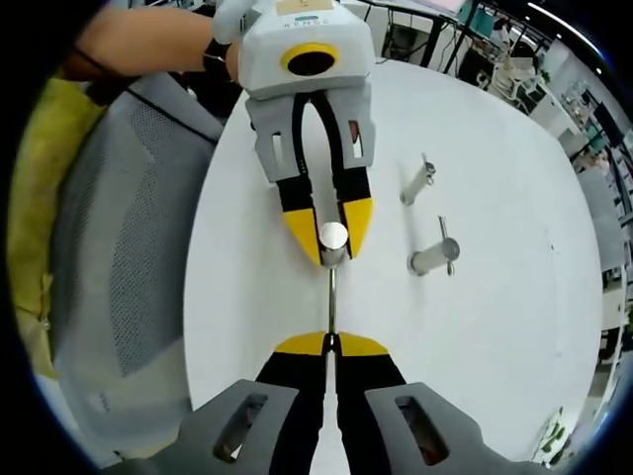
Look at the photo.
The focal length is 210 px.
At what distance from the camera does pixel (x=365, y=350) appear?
Along the camera's viewing axis, pixel (x=365, y=350) is 83 mm out.
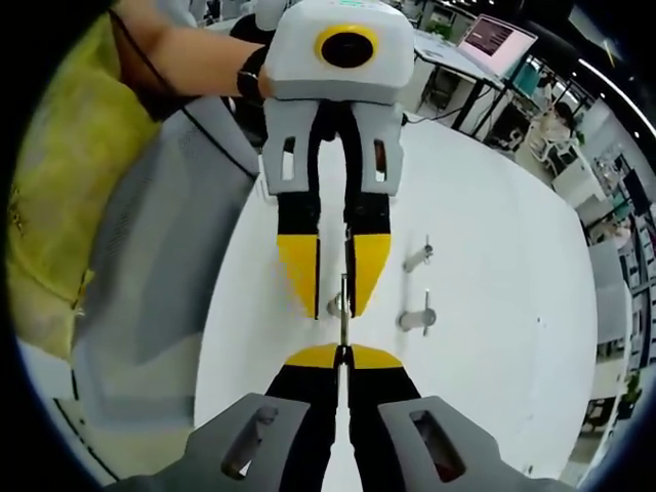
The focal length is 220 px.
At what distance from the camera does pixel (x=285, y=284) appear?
Along the camera's viewing axis, pixel (x=285, y=284) is 260 mm out.
